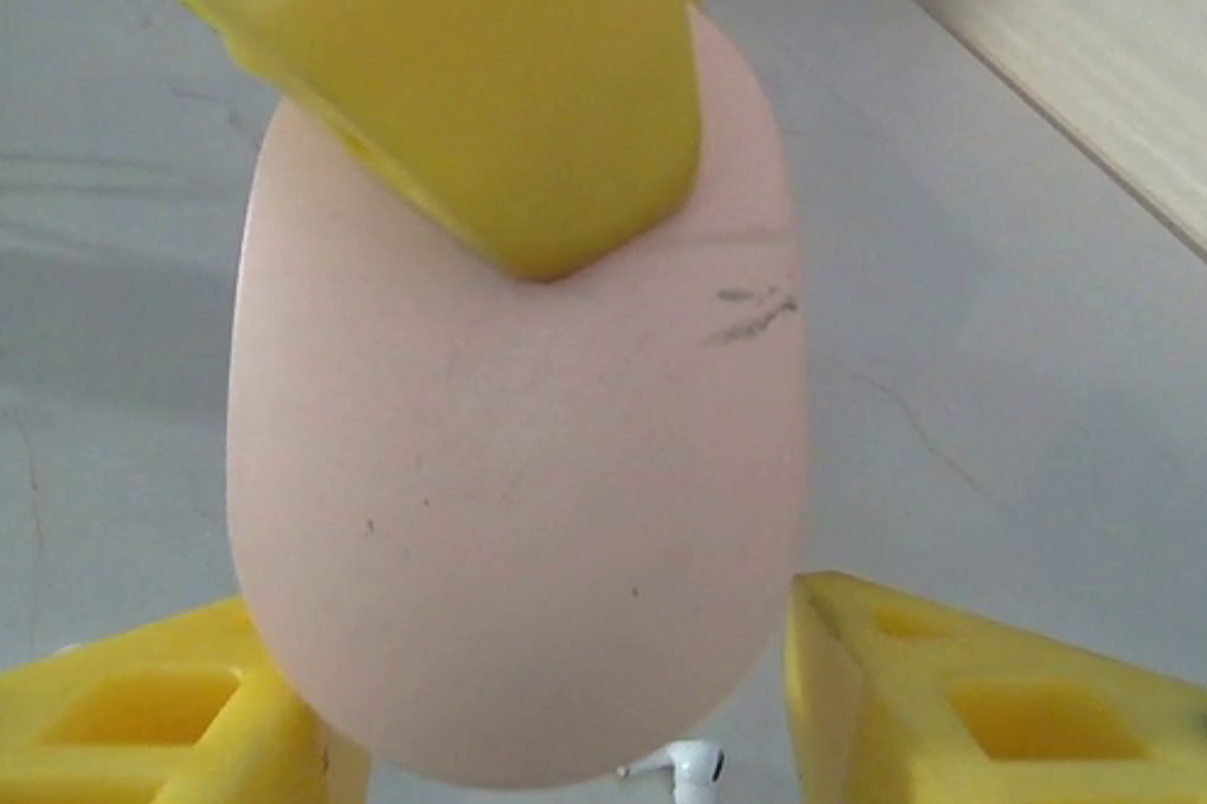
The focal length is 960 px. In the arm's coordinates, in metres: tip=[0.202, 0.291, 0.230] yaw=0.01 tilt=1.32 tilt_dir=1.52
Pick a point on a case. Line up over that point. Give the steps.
Case: at (518, 469)
Going straight down, the gripper lands at: (586, 615)
Error right in the image ≈ -0.012 m
Error up in the image ≈ -0.005 m (measured parallel to the ground, though from here the point appears above the landing spot)
Image right, in the arm's axes = (cos(yaw), sin(yaw)) = (cos(0.01), sin(0.01)) = (1.000, 0.010)
Image up, in the arm's axes = (-sin(yaw), cos(yaw)) = (-0.010, 1.000)
Move = error right × image right + error up × image up = -0.012 × (1.000, 0.010) + (-0.005) × (-0.010, 1.000) = (-0.012, -0.005) m
Goal = tip + move = (0.202, 0.291) + (-0.012, -0.005) = (0.190, 0.286) m
Length of the move = √((-0.012)² + (-0.005)²) = 0.013 m
Lined up before the move (within 0.02 m)? 0.013 < 0.02, so yes
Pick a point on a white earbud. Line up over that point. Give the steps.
White earbud: at (681, 771)
Going straight down, the gripper lands at: (586, 615)
Error right in the image ≈ 0.080 m
Error up in the image ≈ 0.071 m (measured parallel to the ground, though from here the point appears below the landing spot)
Image right, in the arm's axes = (cos(yaw), sin(yaw)) = (cos(0.01), sin(0.01)) = (1.000, 0.010)
Image up, in the arm's axes = (-sin(yaw), cos(yaw)) = (-0.010, 1.000)
Move = error right × image right + error up × image up = 0.080 × (1.000, 0.010) + 0.071 × (-0.010, 1.000) = (0.079, 0.072) m
Goal = tip + move = (0.202, 0.291) + (0.079, 0.072) = (0.281, 0.363) m
Length of the move = √(0.079² + 0.072²) = 0.107 m
Lined up before the move (within 0.02 m)? 0.107 ≥ 0.02, so no
